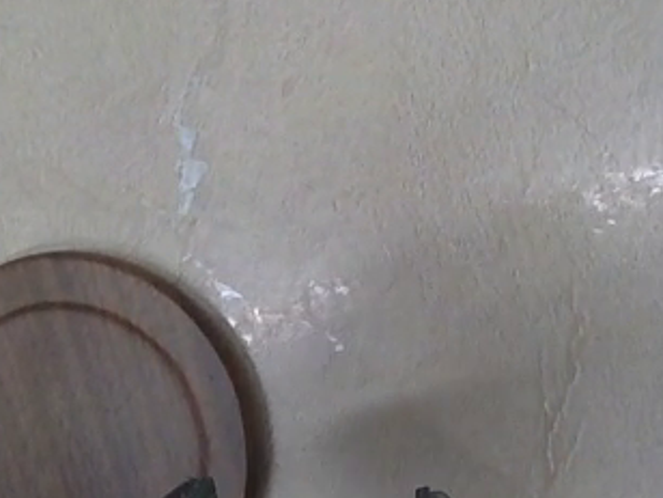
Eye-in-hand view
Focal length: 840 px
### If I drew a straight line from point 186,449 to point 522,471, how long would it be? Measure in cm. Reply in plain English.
Point 522,471 lies at a distance from point 186,449 of about 7.5 centimeters.

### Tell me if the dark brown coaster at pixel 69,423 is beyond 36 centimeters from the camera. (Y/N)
N

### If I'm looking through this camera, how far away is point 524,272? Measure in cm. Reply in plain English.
Point 524,272 appears at a camera distance of 17.5 centimeters.

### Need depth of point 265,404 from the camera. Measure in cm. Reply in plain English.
From where the picture was taken, point 265,404 is about 18.7 centimeters away.

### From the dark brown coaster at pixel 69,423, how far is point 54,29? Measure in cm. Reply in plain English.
The dark brown coaster at pixel 69,423 and point 54,29 are 9.0 centimeters apart.

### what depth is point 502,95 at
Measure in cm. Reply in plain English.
Along the camera's viewing axis, point 502,95 is 17.7 centimeters out.

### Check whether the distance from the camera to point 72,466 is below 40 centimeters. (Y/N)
Y

